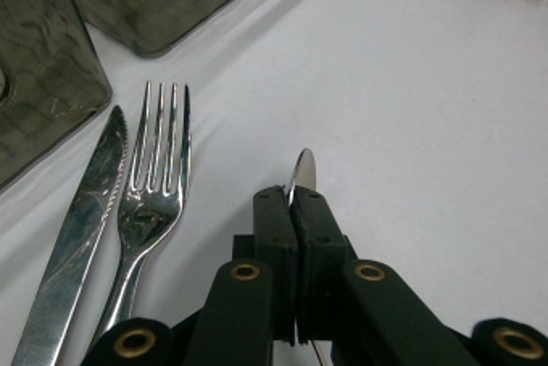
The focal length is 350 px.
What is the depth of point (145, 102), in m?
0.156
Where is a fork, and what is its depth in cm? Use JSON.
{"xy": [155, 189], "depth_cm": 13.6}
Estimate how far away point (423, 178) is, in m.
0.144
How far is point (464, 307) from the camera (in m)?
0.120
